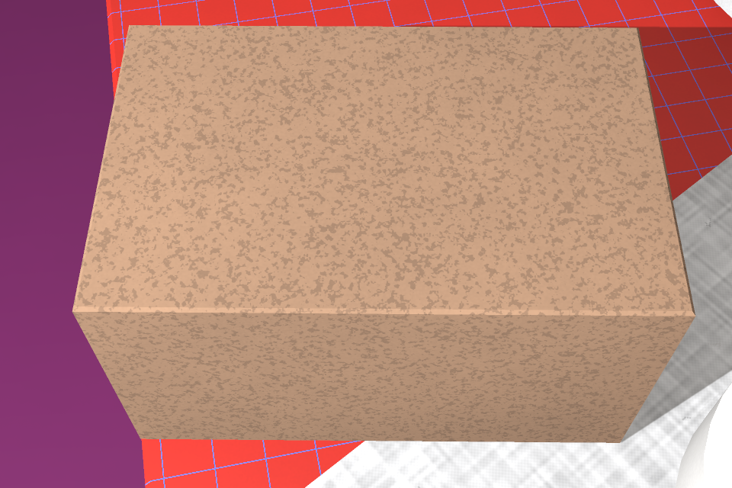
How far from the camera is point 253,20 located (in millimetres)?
358

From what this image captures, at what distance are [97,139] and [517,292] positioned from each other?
0.99 m

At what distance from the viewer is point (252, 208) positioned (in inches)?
8.66

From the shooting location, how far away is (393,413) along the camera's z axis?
0.25 metres

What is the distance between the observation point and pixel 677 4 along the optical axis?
36.2 cm

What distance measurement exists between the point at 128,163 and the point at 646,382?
0.443ft

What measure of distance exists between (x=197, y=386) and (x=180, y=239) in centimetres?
4.3

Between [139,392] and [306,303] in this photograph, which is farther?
[139,392]

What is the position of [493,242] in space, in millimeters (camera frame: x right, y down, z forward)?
(28, 0, 215)

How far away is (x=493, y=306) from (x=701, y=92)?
0.568 feet

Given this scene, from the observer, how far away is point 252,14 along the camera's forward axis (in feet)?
1.18

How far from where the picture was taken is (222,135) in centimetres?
23.2

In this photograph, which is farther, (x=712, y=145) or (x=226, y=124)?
(x=712, y=145)

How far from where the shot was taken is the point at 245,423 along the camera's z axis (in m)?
0.26

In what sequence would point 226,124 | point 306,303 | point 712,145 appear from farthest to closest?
point 712,145
point 226,124
point 306,303

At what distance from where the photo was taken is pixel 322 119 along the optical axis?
0.768ft

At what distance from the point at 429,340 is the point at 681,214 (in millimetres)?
132

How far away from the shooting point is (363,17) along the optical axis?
35.8 cm

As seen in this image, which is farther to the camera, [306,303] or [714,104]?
[714,104]

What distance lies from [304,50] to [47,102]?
0.99 metres

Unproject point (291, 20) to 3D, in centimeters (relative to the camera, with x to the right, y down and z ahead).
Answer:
(-2.8, -8.3, 35.8)

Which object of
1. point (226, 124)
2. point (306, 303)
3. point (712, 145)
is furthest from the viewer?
point (712, 145)

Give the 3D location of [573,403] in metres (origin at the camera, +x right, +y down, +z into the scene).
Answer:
(0.053, 0.041, 0.245)
